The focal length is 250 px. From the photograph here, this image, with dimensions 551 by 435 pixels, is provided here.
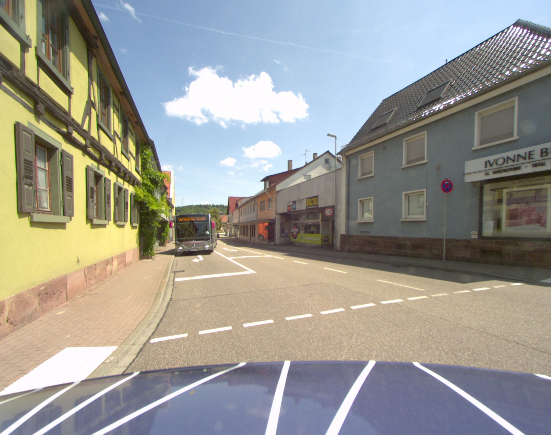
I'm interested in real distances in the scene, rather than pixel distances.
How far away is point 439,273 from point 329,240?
13943 millimetres

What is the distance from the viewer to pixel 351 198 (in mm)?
16219

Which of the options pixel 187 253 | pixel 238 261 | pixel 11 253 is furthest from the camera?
pixel 187 253

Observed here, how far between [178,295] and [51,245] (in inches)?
117

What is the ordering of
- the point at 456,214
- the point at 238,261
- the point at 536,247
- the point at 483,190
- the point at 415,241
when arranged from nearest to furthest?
the point at 536,247
the point at 483,190
the point at 456,214
the point at 415,241
the point at 238,261

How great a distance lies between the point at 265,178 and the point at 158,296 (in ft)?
91.0

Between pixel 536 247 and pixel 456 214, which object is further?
pixel 456 214

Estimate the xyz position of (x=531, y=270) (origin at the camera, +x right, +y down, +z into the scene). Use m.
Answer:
(8.43, 1.75, 7.71)

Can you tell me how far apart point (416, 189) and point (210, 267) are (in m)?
10.6

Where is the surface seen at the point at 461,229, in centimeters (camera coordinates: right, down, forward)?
(764, 49, 984)

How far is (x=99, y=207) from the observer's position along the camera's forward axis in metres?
8.10

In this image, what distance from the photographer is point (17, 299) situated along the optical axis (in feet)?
13.2

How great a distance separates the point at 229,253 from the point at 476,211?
50.2 feet

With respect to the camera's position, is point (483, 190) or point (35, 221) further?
point (483, 190)

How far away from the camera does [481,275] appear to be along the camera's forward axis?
7542mm

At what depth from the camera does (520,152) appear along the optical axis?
25.5ft

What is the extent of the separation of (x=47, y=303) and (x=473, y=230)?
1294 centimetres

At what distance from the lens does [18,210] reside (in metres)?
4.15

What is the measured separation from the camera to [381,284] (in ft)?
23.4

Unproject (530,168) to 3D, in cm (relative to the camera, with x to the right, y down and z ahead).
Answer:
(795, -150, 752)

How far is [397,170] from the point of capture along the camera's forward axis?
1297cm

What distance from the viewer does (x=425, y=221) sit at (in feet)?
37.0
